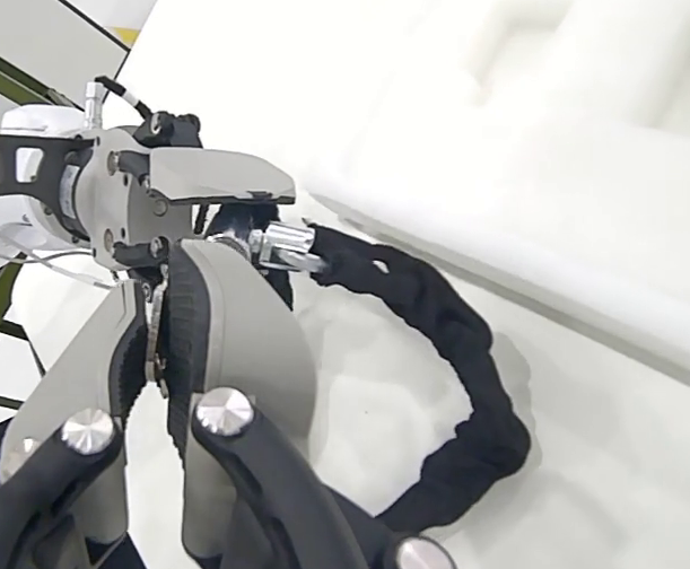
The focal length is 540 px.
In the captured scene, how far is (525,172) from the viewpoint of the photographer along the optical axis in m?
0.266

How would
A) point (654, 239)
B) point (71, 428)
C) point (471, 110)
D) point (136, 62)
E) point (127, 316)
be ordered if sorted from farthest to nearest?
point (136, 62)
point (471, 110)
point (654, 239)
point (127, 316)
point (71, 428)

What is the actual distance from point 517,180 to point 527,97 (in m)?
0.041

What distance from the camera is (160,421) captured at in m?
0.393

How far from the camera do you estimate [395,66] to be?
323mm

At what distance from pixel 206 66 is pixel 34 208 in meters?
0.261

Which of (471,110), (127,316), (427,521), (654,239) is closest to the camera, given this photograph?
(127,316)

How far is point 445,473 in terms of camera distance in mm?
256

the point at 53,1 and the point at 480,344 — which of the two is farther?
the point at 53,1

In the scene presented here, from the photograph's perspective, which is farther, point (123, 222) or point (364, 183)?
point (364, 183)

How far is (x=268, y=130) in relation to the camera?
0.421m

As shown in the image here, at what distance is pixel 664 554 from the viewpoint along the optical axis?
234 millimetres

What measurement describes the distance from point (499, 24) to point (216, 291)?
0.264 m

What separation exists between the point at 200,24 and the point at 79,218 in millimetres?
332

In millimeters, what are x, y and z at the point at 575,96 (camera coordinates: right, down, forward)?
(96, -81, 266)

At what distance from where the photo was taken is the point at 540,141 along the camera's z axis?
0.268 metres

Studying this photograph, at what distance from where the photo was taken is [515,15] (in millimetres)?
301

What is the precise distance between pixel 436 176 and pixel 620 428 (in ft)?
0.440

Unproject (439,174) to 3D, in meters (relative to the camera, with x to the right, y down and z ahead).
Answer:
(0.043, -0.054, 0.288)

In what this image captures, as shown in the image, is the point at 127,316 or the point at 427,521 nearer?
the point at 127,316

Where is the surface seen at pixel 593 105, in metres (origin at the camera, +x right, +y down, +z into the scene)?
(0.101, -0.075, 0.260)

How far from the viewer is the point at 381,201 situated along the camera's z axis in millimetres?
297

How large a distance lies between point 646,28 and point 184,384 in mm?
250
